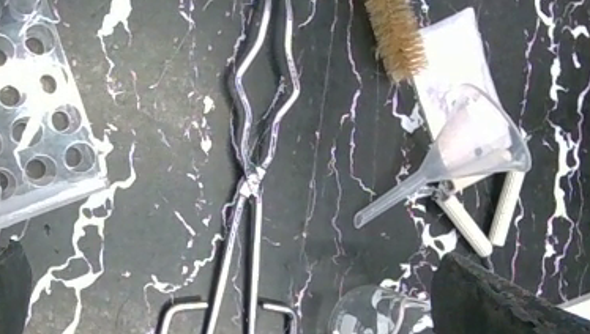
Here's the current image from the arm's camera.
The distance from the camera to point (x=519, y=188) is 0.455m.
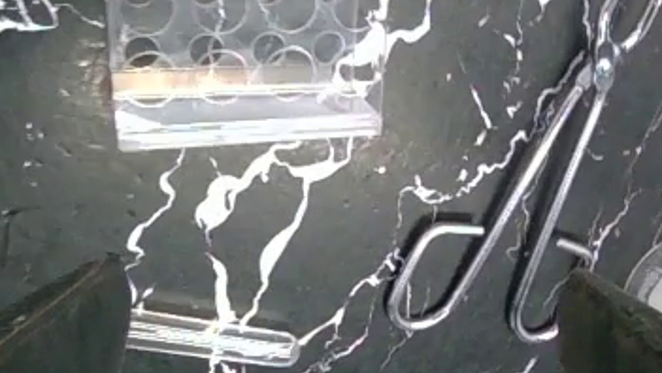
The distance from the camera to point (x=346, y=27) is 0.259m.
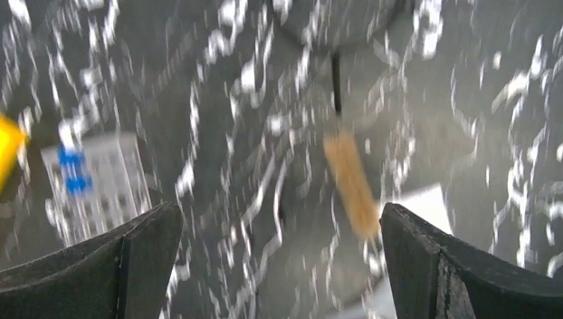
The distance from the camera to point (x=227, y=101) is 0.360m.
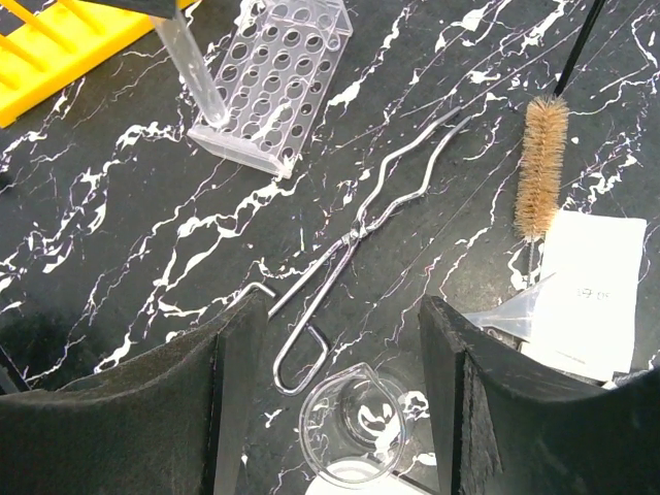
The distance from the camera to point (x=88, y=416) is 0.054m.
